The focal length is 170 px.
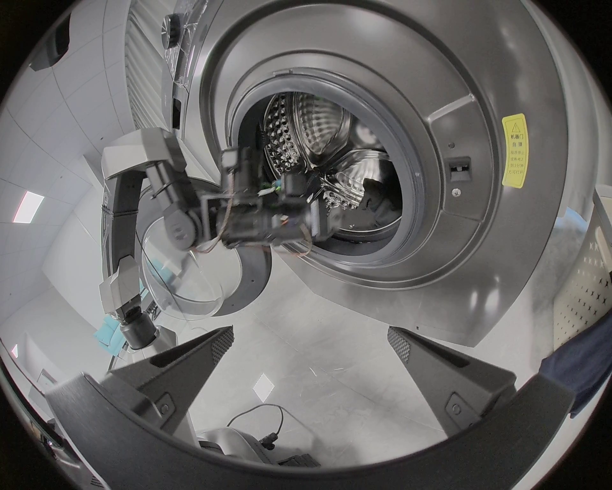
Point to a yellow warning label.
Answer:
[514,149]

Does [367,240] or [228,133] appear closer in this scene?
[228,133]

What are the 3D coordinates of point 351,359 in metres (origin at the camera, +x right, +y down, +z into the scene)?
(0.139, 0.353, 0.437)

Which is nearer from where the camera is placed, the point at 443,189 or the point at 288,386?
the point at 443,189

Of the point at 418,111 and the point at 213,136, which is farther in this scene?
the point at 213,136

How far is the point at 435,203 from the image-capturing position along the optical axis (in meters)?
0.133

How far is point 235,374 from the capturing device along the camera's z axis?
23.31 inches

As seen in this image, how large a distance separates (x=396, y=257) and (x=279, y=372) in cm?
59.1

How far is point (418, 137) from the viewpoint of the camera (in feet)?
0.335

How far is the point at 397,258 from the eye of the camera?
0.737 feet

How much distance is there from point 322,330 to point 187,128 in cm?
71.3

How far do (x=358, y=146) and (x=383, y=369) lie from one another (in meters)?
0.623

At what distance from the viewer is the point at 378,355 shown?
405 millimetres

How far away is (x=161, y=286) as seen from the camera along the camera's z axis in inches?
15.61

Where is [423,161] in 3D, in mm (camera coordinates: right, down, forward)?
(99, -70, 113)

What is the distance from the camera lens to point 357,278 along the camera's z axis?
35.9 centimetres

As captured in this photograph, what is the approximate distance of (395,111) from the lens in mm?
97

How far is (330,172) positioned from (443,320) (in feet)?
1.768
